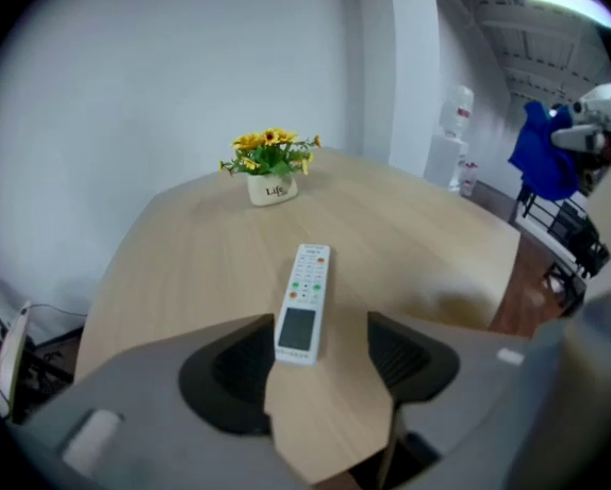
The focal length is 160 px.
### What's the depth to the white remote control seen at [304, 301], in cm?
The camera sees the white remote control seen at [304, 301] at a depth of 17.9 cm.

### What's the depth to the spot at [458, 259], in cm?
The camera sees the spot at [458, 259] at a depth of 20.9 cm.

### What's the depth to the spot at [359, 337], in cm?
The camera sees the spot at [359, 337] at a depth of 15.4 cm.

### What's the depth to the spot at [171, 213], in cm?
The camera sees the spot at [171, 213] at a depth of 40.3 cm.

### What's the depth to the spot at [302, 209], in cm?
The camera sees the spot at [302, 209] at a depth of 34.8 cm.

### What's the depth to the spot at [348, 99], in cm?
The camera sees the spot at [348, 99] at a depth of 70.7 cm.

